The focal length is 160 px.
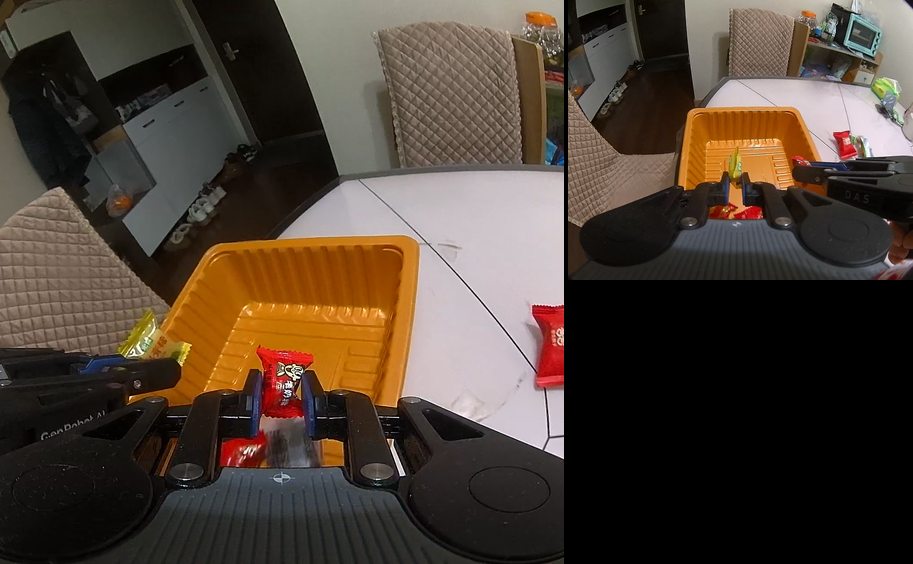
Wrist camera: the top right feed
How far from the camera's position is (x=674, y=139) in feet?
4.17

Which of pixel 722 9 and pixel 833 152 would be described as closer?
pixel 833 152

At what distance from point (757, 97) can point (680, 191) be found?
39.6 cm

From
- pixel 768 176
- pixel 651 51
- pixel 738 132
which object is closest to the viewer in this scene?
pixel 768 176

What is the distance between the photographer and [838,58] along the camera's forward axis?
1.13 m

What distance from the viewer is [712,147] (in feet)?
1.05

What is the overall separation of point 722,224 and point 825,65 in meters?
1.65

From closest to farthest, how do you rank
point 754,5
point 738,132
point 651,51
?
point 738,132 → point 754,5 → point 651,51

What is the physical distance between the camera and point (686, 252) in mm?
42

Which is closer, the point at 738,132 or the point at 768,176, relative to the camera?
the point at 768,176

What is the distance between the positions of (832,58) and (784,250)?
1.68 meters

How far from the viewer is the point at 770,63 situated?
105.4 cm

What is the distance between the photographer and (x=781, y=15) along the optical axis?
81.7 centimetres

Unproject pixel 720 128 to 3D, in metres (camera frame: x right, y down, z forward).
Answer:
(-0.030, -0.015, 0.314)

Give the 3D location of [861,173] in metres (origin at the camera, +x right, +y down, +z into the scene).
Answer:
(0.100, 0.030, 0.097)

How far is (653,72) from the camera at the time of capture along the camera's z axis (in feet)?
6.92

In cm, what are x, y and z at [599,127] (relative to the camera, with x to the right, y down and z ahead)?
(-155.0, -10.3, 133.8)

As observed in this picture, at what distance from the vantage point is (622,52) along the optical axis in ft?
5.85

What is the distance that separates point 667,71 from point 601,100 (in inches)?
41.78

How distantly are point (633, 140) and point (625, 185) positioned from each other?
81.9 centimetres

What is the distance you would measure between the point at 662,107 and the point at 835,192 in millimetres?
1705

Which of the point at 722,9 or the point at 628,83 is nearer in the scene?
the point at 722,9

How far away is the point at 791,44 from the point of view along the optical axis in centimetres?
95.6
